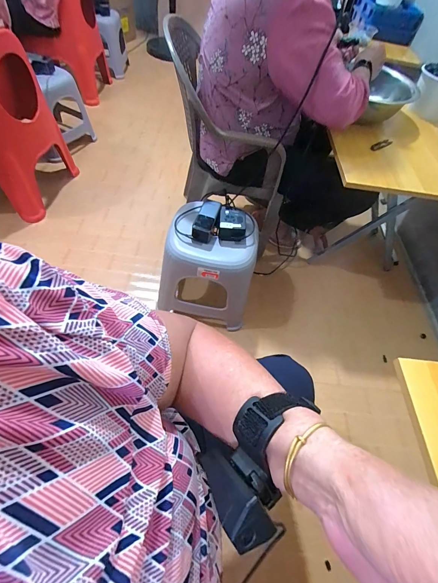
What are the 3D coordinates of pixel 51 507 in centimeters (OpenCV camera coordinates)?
(-7.6, 9.8, 13.4)

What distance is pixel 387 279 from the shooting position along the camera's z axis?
1.21m

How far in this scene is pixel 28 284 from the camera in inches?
6.02

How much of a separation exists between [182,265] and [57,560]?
0.67 metres

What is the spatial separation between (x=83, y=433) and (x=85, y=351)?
1.63 inches

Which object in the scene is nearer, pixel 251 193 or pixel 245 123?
pixel 245 123

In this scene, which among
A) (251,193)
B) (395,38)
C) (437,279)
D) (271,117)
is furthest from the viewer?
(395,38)

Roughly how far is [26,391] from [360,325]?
109.3cm

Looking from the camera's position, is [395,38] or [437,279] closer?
[437,279]

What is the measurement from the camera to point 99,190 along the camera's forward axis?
136.6 cm

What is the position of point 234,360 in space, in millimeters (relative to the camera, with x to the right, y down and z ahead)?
(13, 61, 264)

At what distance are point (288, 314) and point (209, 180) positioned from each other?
0.53 meters

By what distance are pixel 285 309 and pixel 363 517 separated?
0.91 metres

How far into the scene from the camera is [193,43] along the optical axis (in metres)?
0.87

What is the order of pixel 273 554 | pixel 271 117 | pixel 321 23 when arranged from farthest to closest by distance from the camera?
pixel 271 117 → pixel 273 554 → pixel 321 23

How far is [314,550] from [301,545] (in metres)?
0.03

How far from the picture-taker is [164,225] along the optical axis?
1143mm

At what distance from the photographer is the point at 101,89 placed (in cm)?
195.1

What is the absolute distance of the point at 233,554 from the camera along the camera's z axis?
0.63m

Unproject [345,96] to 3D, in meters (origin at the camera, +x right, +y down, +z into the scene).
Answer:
(0.277, -0.432, 0.638)

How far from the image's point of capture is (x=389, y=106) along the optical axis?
798mm

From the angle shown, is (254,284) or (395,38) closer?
(254,284)

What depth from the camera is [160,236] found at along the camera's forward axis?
3.660 feet
